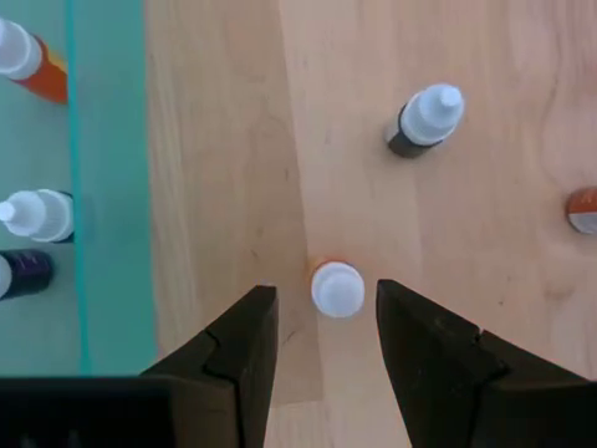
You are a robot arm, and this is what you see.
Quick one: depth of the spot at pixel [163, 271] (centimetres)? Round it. Looks like 16 centimetres.
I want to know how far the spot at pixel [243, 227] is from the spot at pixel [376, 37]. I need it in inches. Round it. I get 4 inches.
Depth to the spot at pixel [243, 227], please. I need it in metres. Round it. It's roughly 0.16 metres from the lens.
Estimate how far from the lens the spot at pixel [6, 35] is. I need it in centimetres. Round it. Looks like 13 centimetres.
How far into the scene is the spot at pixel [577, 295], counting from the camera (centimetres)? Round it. Looks like 16 centimetres.
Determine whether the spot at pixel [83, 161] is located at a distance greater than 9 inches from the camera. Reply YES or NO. NO
